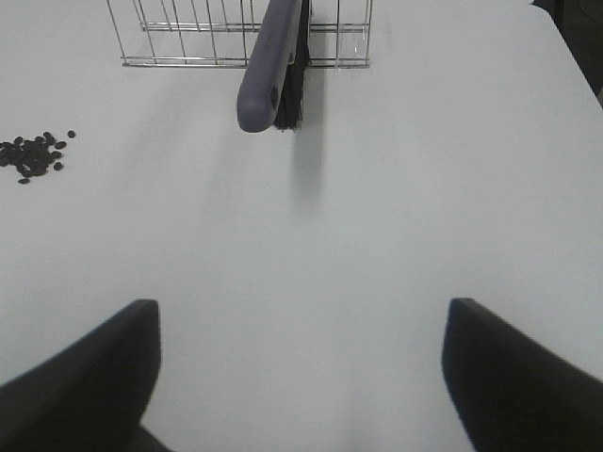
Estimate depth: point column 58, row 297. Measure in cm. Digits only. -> 37.8
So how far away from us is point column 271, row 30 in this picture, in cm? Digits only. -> 39.4
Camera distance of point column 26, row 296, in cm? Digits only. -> 37.8
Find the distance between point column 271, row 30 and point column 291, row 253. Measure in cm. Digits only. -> 18.8
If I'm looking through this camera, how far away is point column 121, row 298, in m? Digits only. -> 0.377
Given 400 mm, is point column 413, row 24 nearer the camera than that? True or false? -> false
